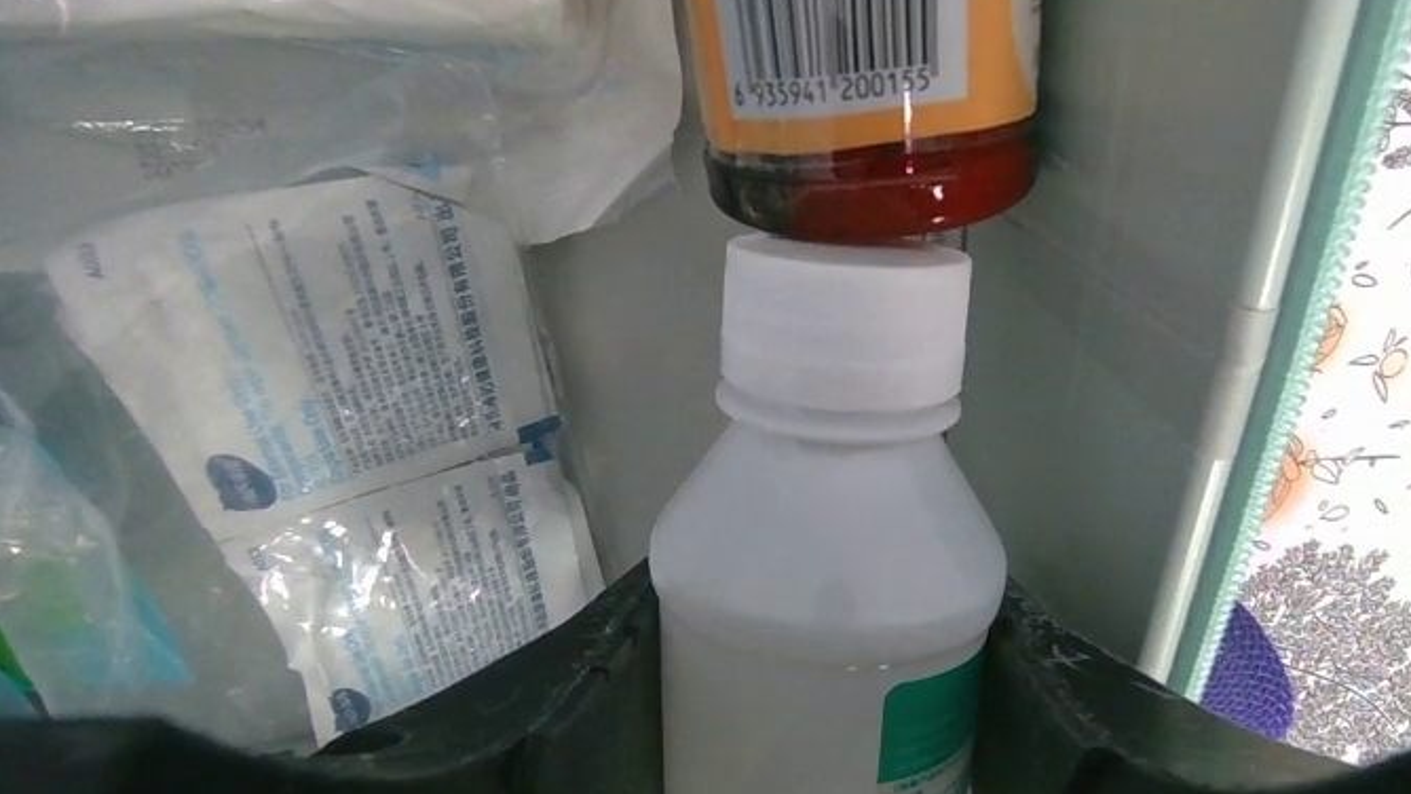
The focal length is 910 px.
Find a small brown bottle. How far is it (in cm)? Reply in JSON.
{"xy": [867, 32], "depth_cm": 9.7}
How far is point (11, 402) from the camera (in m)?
0.107
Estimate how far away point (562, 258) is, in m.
0.145
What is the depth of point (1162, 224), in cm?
10.3
